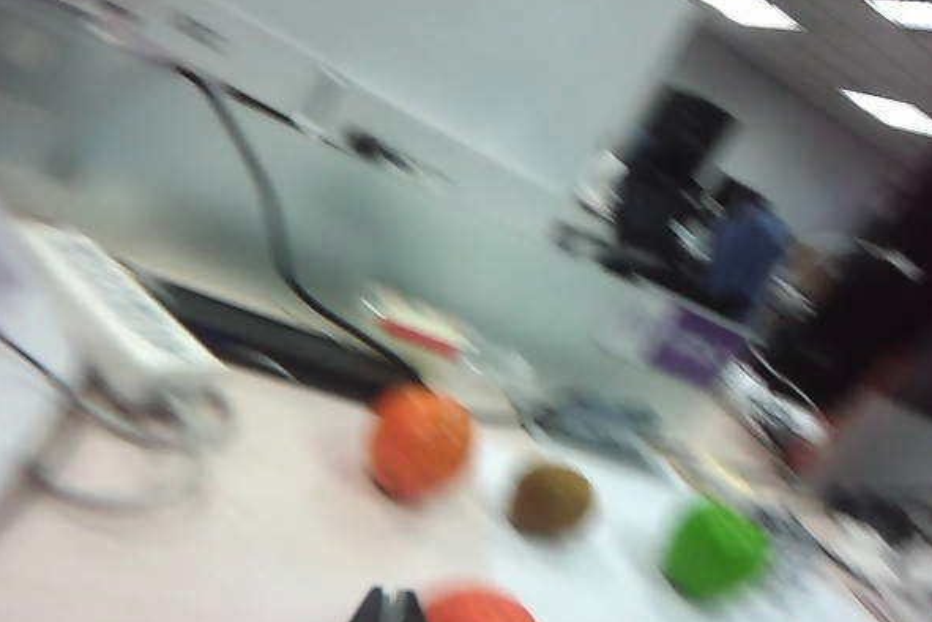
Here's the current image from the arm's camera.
<question>Shifting the gripper to the camera's left: is that moving closer to the white power strip?</question>
<answer>yes</answer>
<question>Does a push to the left in the image carry the kiwi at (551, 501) away from or toward the white power strip?</question>
<answer>toward</answer>
<question>As the camera sees it, are both 'the gripper isn't right of the kiwi' and 'the kiwi isn't left of the gripper' true?</question>
<answer>yes</answer>
<question>Would the kiwi have a bigger row number than the white power strip in an image array where row 0 is the top?</question>
<answer>yes</answer>
